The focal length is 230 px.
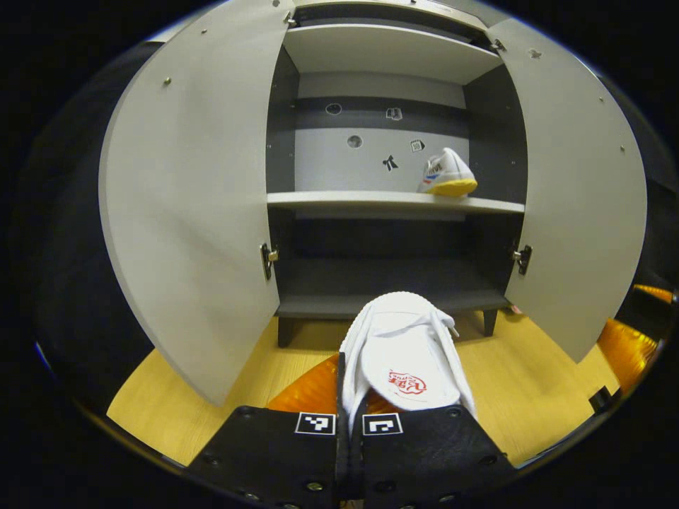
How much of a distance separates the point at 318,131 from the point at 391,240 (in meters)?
0.378

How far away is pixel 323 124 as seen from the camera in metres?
0.488

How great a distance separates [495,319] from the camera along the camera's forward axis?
375 millimetres

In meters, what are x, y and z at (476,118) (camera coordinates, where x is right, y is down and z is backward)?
(0.336, -0.397, -0.393)

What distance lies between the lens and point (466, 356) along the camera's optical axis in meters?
0.339

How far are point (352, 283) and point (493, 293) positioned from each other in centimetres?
28.7

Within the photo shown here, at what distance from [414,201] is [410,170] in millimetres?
260

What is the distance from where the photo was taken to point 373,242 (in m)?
0.588

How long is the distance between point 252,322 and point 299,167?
0.443 metres

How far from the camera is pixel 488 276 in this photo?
1.399ft

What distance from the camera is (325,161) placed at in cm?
53.3

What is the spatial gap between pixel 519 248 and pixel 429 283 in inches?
7.77

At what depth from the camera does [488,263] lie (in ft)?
1.413

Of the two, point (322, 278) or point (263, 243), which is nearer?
point (263, 243)

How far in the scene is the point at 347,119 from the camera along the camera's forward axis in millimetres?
481

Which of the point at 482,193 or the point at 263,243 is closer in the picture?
the point at 263,243

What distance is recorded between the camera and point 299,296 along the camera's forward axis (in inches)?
15.33

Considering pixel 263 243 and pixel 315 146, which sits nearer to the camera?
pixel 263 243

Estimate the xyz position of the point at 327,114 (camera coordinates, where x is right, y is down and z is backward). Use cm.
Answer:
(-3.9, -40.8, -47.5)

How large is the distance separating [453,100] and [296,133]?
449mm

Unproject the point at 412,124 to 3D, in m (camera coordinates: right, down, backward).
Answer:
(0.181, -0.385, -0.474)
